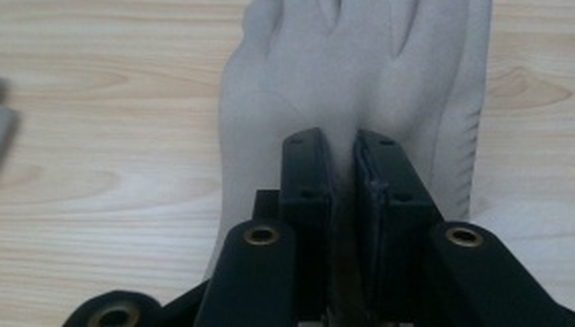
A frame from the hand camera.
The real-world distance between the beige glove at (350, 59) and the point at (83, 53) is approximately 18.2cm.
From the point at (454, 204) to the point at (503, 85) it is 11.1cm.
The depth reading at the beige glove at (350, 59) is 14.9cm.
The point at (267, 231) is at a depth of 7.4cm.
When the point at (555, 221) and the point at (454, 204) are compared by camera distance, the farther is the point at (555, 221).
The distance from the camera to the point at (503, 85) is 21.6cm.
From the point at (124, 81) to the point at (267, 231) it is 19.8cm.
